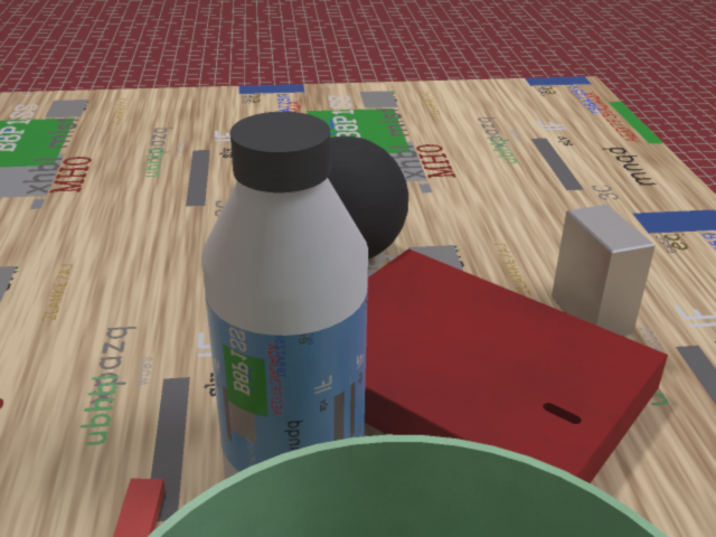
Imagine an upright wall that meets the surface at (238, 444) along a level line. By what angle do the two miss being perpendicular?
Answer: Around 90°
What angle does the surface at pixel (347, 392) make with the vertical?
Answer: Around 0°
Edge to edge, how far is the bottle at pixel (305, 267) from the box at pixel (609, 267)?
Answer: Around 13 centimeters
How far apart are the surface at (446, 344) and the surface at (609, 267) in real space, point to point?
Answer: Around 8 centimeters
